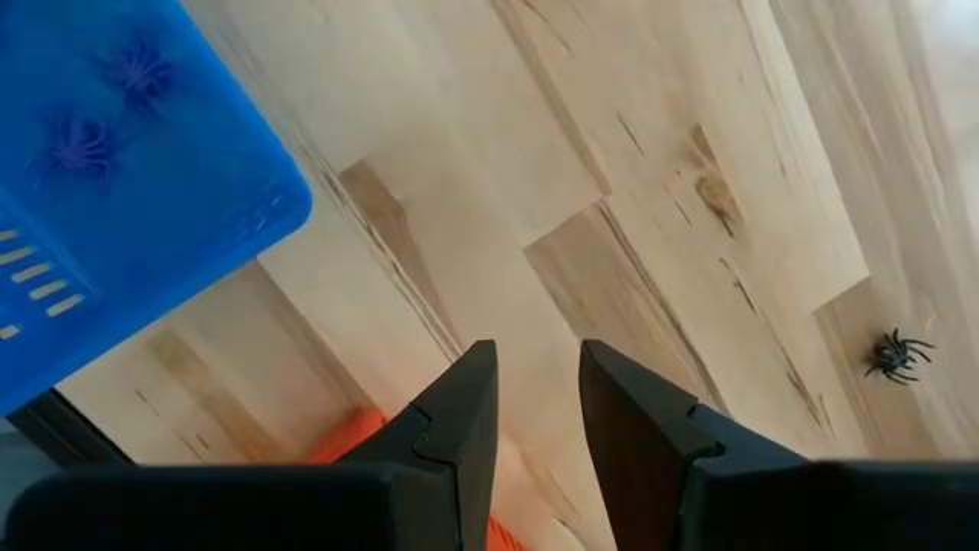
- distance gripper fingertips→the black spider at pixel (895,355) (inches)? Reply in plain English.
- Measured from the fingertips, the black spider at pixel (895,355) is 9.1 inches away.
